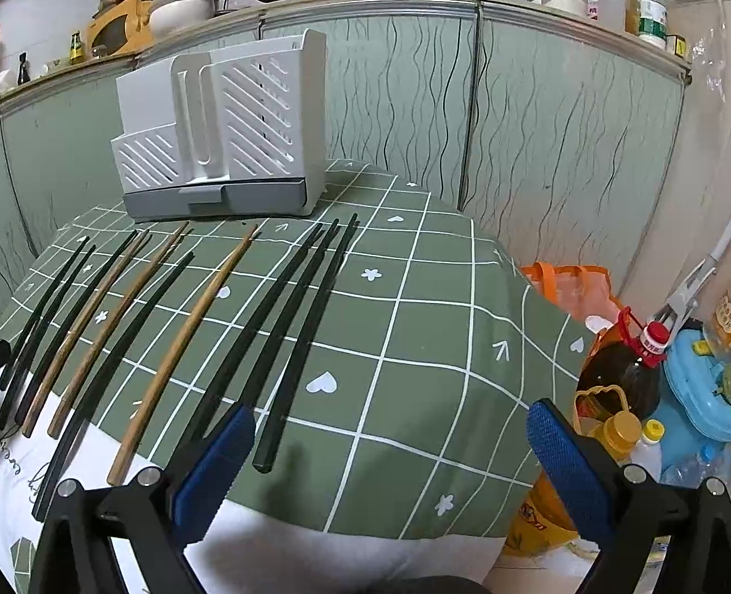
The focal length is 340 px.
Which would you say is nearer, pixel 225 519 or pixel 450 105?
pixel 225 519

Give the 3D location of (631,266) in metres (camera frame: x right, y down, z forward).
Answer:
(0.606, -0.080, 0.599)

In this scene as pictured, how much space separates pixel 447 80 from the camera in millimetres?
525

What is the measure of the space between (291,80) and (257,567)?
32.2 centimetres

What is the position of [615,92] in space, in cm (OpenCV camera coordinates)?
(45.0, -39.2, 41.2)

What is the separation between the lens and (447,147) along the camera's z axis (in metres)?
0.61

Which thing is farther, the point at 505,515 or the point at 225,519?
the point at 505,515

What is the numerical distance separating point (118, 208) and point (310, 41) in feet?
1.17

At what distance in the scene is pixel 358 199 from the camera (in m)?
0.36

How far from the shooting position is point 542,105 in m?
0.48

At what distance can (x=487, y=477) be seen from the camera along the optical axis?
17.7 cm

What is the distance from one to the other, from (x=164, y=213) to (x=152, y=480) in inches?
13.37

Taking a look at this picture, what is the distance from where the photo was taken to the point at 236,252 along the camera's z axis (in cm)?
25.7

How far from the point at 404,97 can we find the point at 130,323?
597mm

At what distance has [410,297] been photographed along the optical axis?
22.1 cm

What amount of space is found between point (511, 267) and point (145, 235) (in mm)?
351

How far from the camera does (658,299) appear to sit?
49.2 centimetres

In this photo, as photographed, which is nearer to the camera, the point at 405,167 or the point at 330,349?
the point at 330,349

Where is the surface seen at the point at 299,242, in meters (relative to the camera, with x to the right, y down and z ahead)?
(-0.056, -0.046, 0.279)

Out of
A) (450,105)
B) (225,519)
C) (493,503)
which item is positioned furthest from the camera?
(450,105)

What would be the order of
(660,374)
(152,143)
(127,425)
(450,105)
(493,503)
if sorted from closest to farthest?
(127,425), (493,503), (152,143), (660,374), (450,105)

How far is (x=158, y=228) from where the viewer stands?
12.50 inches

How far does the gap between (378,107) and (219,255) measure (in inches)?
19.52
